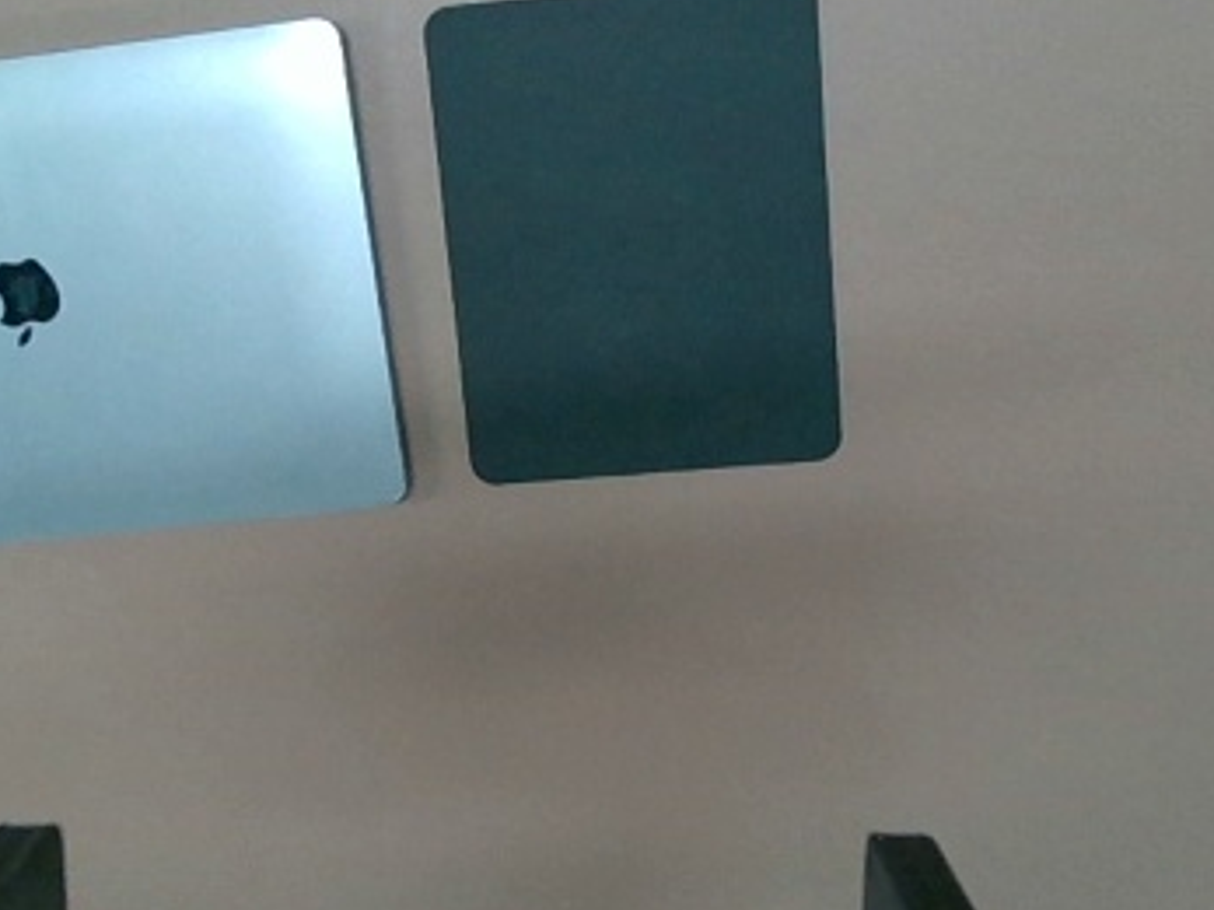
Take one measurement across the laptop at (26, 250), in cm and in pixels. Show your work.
Real size ~ 20.9 cm
Edge pixels: (1, 60), (64, 532)
Size in the image = sqrt((64 - 1)**2 + (532 - 60)**2) = 476 px
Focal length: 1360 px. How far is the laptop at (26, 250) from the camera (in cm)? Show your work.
Distance from the camera = focal length * real size / size in the image = 1360 * 20.9 / 476 = 59.7 cm
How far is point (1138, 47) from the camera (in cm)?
55.3
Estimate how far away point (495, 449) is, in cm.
60.2
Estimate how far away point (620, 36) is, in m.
0.56
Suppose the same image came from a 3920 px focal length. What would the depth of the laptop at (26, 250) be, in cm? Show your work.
Distance from the camera = focal length * real size / size in the image = 3920 * 20.9 / 476 = 172.1 cm
